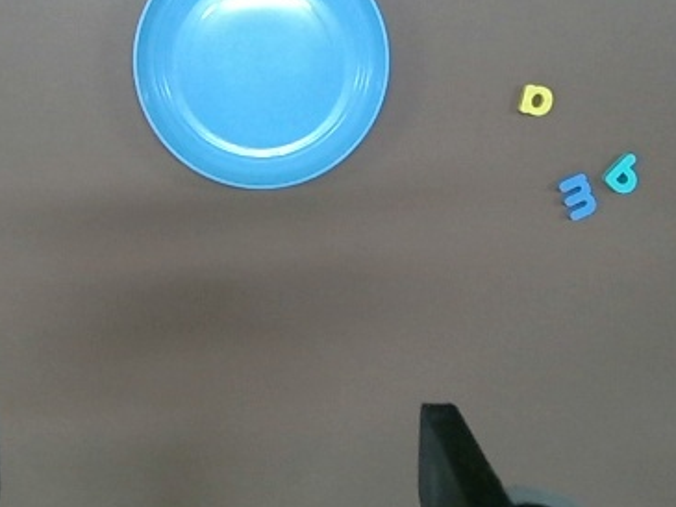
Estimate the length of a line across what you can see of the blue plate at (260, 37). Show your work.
Actual size ~ 19.6 cm
Edge pixels: (134, 61), (388, 61)
Size in pixels = 388 - 134 = 254 px
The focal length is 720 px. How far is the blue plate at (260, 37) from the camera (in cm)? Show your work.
Depth = focal length * actual size / size in pixels = 720 * 19.6 / 254 = 55.6 cm
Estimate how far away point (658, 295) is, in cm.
62.1
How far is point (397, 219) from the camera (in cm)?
60.1
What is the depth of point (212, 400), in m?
0.618
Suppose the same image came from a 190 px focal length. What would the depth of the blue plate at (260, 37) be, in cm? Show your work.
Depth = focal length * actual size / size in pixels = 190 * 19.6 / 254 = 14.7 cm
